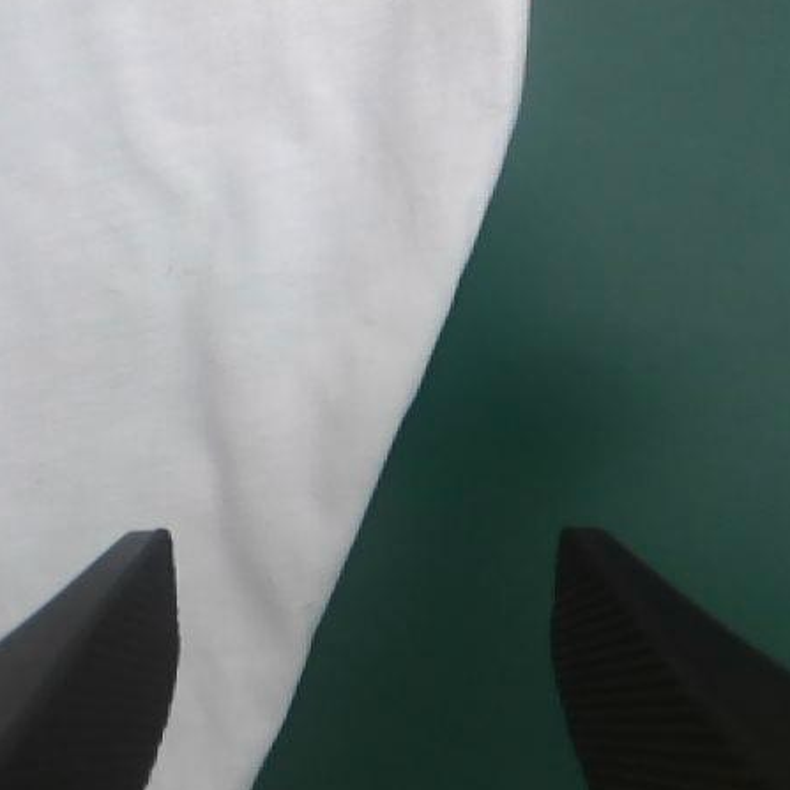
What is the fingertip distance to the cloth at x=103, y=244 (cm)? Digits only. -> 10.1
